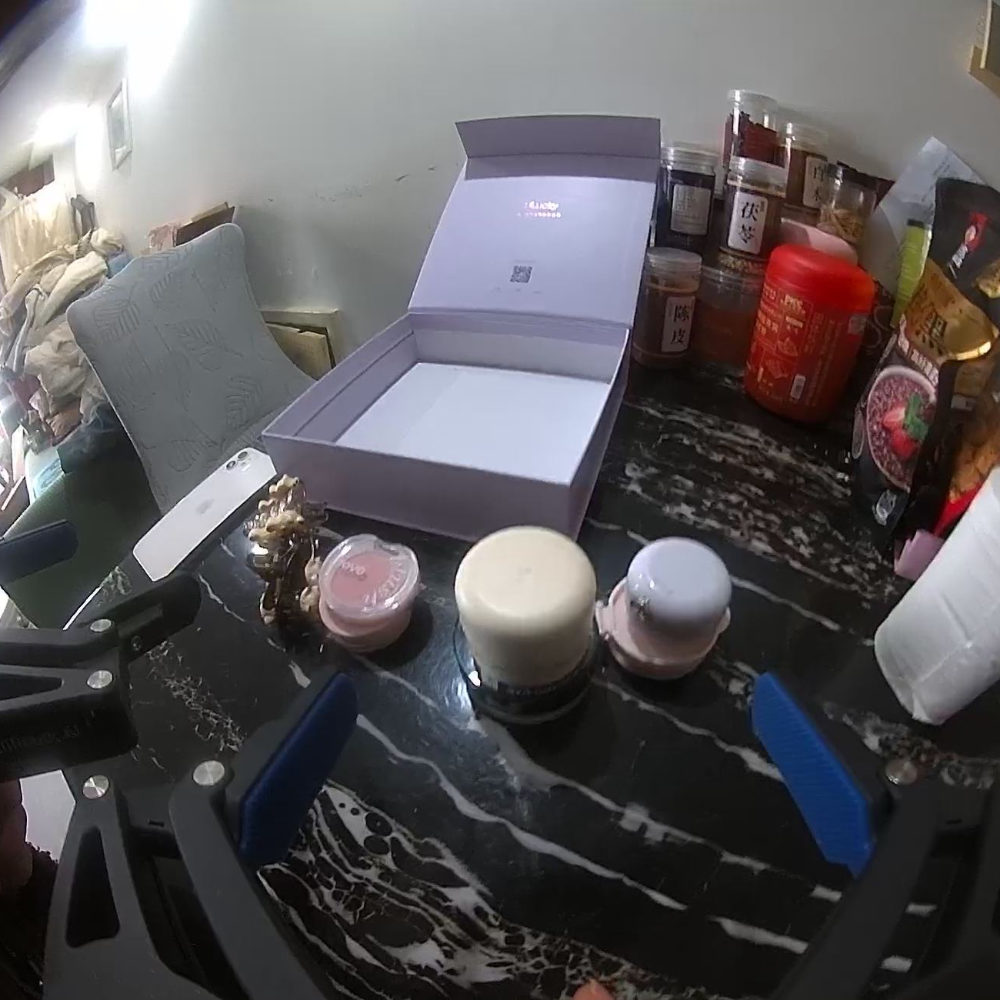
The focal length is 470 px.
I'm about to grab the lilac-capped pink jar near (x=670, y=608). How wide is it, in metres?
0.072 m
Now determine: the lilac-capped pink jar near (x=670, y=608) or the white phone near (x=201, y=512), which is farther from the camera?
the white phone
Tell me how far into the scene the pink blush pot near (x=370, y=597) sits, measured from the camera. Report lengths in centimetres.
22.5 cm
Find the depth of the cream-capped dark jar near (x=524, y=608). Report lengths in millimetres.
165 mm
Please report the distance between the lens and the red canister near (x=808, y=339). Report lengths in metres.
0.337 m
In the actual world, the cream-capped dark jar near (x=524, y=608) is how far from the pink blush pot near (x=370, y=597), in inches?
4.0 in
